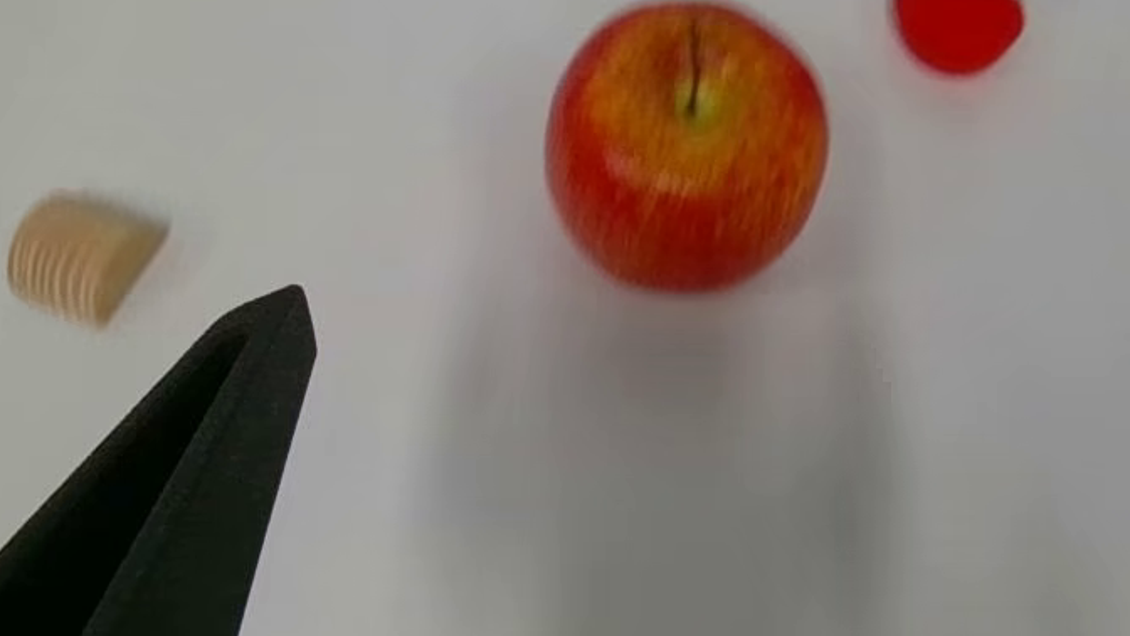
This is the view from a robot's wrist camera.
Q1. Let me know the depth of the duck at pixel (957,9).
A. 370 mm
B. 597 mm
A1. A

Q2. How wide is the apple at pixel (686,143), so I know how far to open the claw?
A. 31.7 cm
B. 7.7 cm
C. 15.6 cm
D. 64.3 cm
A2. B

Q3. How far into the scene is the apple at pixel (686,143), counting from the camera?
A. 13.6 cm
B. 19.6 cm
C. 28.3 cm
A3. C

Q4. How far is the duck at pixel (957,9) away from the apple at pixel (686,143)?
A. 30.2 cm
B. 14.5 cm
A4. B

